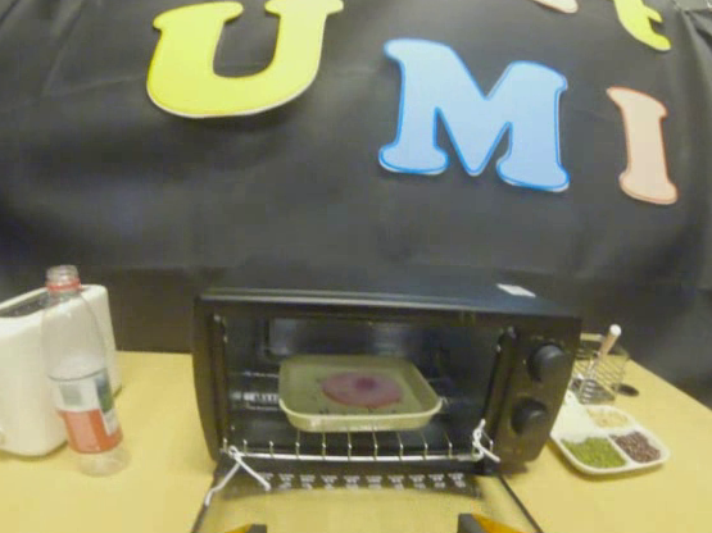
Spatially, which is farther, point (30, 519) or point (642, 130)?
point (642, 130)

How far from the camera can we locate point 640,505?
28.4 cm

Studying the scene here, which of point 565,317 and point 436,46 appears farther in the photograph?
point 436,46

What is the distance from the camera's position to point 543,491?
0.328 metres

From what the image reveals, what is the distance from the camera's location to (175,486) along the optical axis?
0.324m

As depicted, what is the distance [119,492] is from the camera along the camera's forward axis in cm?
29.9

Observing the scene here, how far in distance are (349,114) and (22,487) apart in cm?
75.8

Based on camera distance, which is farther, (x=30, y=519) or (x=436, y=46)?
(x=436, y=46)

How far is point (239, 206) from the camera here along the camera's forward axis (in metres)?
0.656

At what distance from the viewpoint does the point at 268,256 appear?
67.0 cm

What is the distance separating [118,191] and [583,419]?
2.720ft

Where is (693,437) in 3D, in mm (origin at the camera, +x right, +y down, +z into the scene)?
(515, 252, 407)

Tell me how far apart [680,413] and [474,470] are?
0.438 meters

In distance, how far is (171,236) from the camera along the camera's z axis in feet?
2.120

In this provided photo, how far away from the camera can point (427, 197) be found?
683 millimetres

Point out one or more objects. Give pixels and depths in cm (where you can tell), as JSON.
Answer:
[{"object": "white toaster", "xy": [19, 368], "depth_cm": 31.3}, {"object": "black electric oven", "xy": [382, 368]}, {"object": "plastic bottle", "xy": [81, 383], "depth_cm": 31.3}]

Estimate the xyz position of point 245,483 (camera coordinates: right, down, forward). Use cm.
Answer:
(-11.0, 23.8, 33.9)

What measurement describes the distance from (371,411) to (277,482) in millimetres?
127
